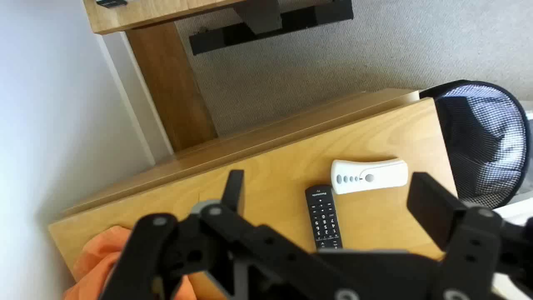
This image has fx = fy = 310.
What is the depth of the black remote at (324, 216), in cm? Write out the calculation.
Physical size ≈ 4.8 cm
Endpoints: (310, 219), (336, 215)
Size in pixels = √((336 - 310)² + (219 - 215)²) = 26 px
Depth = focal length · physical size / size in pixels = 310 · 4.8 / 26 = 57.2 cm
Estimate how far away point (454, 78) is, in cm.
125.5
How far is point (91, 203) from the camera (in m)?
0.669
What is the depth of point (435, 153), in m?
0.543
